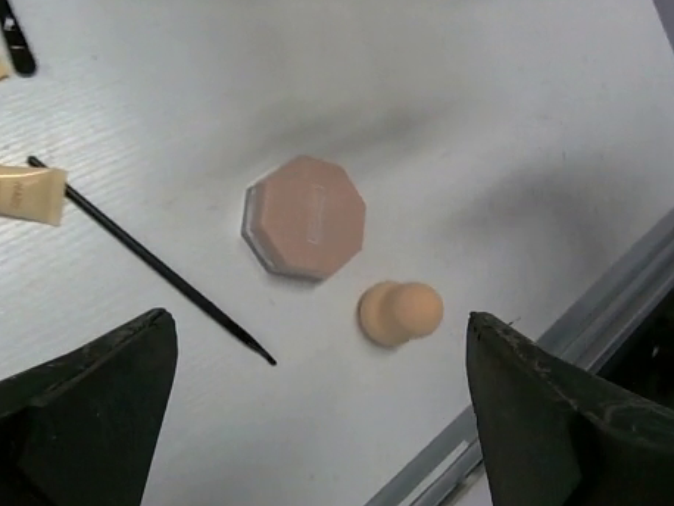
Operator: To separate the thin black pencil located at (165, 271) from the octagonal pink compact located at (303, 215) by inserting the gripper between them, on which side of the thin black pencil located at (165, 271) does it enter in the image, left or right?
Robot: Right.
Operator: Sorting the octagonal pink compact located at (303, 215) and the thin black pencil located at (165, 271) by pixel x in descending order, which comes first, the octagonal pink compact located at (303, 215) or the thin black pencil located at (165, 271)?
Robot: The octagonal pink compact.
